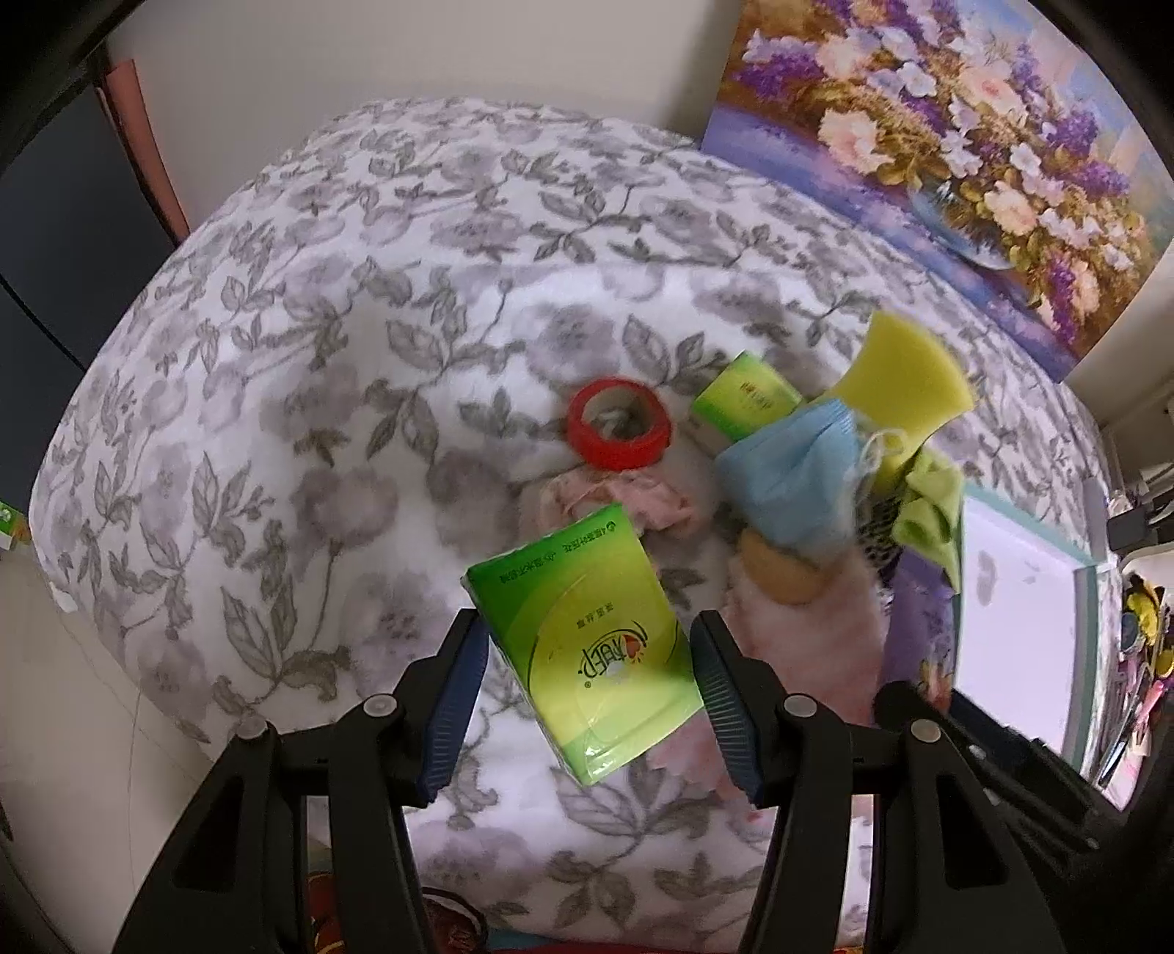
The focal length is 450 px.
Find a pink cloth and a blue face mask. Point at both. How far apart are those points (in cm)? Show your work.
Pink cloth: pixel (654, 505), depth ≈ 20.6 cm
Blue face mask: pixel (792, 478), depth ≈ 19.7 cm
Difference across the image ≈ 6.8 cm
Depth difference = 20.6 - 19.7 = 0.9 cm
Distance = √(difference across the image² + depth difference²) = √(6.8² + 0.9²) = 6.9 cm
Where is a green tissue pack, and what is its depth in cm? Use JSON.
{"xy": [580, 617], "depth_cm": 10.6}
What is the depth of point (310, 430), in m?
0.230
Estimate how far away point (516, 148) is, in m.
0.347
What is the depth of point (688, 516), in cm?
21.3
